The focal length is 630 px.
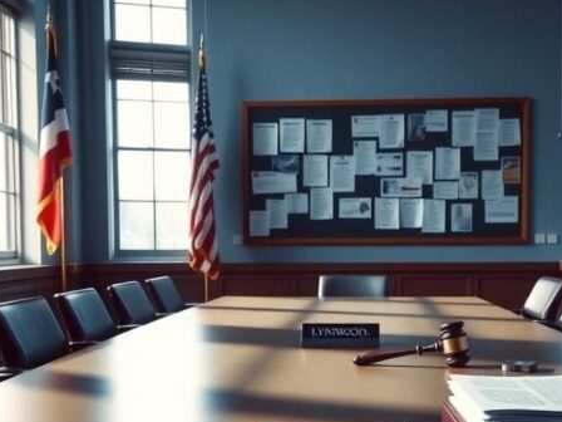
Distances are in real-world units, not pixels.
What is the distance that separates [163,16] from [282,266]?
247 centimetres

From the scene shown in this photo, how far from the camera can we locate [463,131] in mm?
5417

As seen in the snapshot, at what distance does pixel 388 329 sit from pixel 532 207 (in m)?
3.55

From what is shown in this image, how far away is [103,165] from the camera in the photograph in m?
5.68

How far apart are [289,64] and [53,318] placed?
3863 millimetres

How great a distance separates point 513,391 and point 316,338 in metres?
1.11

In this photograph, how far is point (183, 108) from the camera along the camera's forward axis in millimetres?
5835

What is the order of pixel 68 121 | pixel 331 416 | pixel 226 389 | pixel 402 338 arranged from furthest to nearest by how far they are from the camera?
1. pixel 68 121
2. pixel 402 338
3. pixel 226 389
4. pixel 331 416

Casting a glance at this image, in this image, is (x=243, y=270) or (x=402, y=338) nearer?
(x=402, y=338)

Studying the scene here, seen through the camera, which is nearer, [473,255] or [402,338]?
[402,338]

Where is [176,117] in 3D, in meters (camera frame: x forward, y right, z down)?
(5.84, -0.93, -0.83)

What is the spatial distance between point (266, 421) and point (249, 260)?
4490 mm

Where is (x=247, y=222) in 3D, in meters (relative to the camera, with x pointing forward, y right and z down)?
(5.61, -0.29, 0.11)

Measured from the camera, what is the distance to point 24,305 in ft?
7.25

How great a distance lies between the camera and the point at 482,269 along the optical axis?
5.29 meters

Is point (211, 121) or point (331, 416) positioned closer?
point (331, 416)

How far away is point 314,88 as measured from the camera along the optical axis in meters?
5.64

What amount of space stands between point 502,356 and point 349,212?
3.86 m

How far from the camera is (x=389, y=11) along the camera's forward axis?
18.4ft

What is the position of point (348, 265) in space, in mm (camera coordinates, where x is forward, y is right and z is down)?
(5484, 594, 483)

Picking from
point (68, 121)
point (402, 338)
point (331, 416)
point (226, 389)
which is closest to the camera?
point (331, 416)

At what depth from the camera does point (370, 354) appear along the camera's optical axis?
5.24ft

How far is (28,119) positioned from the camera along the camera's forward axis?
512 cm
